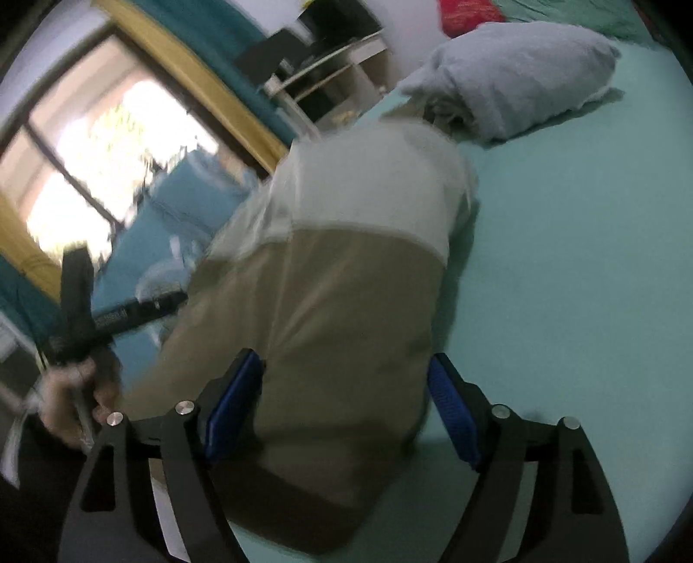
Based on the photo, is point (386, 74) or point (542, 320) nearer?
point (542, 320)

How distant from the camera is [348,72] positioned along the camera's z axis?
1.183m

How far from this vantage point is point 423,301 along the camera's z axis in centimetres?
10.6

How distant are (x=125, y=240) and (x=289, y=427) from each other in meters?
0.914

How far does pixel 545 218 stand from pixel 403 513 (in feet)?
0.550

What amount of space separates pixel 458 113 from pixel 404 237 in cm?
21.6

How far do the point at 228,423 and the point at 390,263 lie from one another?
0.084m

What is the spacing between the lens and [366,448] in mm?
82

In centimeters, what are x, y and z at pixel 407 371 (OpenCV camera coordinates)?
(2.4, 3.2, 9.7)

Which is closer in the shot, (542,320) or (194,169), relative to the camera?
(542,320)

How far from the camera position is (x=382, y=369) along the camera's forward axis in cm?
9.4

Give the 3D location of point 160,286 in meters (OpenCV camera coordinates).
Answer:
(-0.591, -0.006, 0.713)

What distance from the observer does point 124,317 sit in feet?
0.606

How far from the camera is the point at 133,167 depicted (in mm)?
1829

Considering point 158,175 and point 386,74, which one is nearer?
point 158,175

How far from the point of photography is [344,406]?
0.285 ft

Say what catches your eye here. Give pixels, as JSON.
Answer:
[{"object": "window", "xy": [104, 143]}]

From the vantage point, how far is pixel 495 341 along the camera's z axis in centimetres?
10.5
